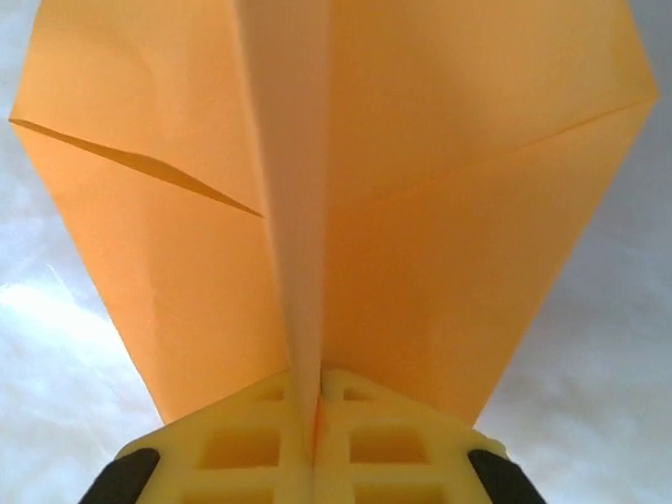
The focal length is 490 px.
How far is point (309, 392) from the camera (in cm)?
8.0
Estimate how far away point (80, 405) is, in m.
0.117
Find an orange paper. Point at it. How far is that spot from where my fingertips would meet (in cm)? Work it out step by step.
Where the fingertips would meet: pixel (315, 395), depth ≈ 9.3 cm
Orange paper: pixel (327, 137), depth ≈ 9.8 cm
Ahead = object depth - fingertip depth = 9.8 - 9.3 = 0.5 cm
Right of the fingertips ≈ 0.2 cm
Down from the fingertips ≈ -5.0 cm
Straight-line distance = √(ahead² + right² + down²) = √(0.5² + 0.2² + (-5.0)²) = 5.0 cm
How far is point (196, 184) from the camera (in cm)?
9.2
